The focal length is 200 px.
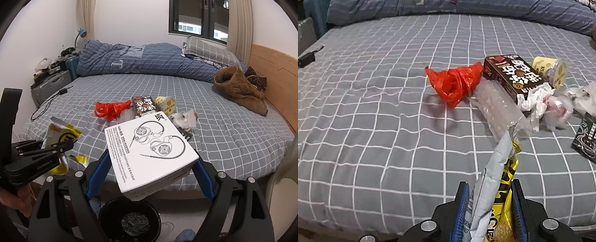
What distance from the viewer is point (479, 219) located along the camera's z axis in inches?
3.34

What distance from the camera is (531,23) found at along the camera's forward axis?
87.3 centimetres

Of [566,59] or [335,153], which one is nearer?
[335,153]

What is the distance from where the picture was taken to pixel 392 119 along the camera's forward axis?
36.3cm

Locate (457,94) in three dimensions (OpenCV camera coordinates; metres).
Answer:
(0.014, -0.040, 0.304)

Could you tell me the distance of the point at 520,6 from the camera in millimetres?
827

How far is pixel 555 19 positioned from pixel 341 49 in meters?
0.987

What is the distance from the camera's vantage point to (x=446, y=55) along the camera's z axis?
557mm

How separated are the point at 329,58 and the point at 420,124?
52.4 centimetres

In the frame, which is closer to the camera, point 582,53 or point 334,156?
point 334,156

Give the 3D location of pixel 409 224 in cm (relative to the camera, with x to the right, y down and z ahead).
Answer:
(-6.0, 14.6, 26.2)

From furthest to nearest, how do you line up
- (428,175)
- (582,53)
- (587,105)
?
(582,53) > (587,105) > (428,175)

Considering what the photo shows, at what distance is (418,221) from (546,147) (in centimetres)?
23.5

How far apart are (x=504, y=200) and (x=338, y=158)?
30.0 cm

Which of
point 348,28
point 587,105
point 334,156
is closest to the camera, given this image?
point 334,156

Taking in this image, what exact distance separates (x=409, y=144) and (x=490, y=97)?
0.161m

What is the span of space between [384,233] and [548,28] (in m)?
1.038

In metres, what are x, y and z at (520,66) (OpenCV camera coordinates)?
(0.157, -0.123, 0.414)

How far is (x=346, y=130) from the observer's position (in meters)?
0.347

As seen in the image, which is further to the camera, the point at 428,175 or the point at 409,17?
the point at 409,17

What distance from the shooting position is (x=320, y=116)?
37.4cm

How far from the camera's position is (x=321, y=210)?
0.270m

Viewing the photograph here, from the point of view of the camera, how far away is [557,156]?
28.8cm
